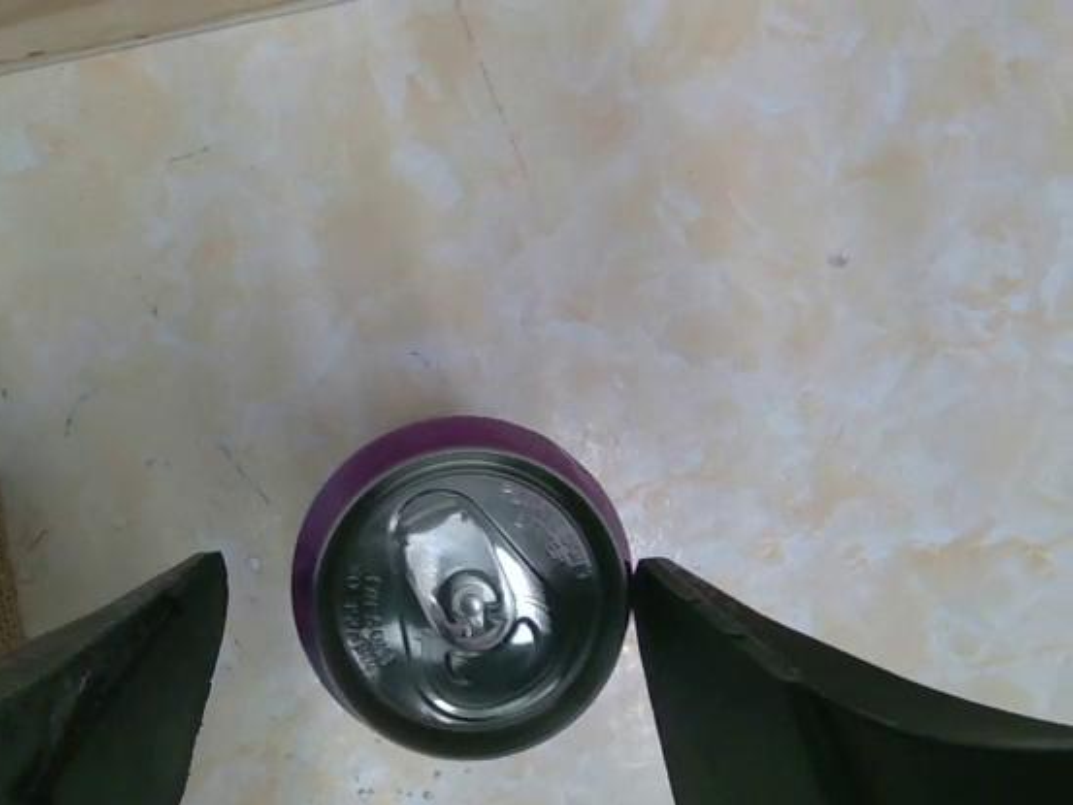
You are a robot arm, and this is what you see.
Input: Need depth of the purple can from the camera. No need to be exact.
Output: 5 in
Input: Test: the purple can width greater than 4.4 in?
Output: no
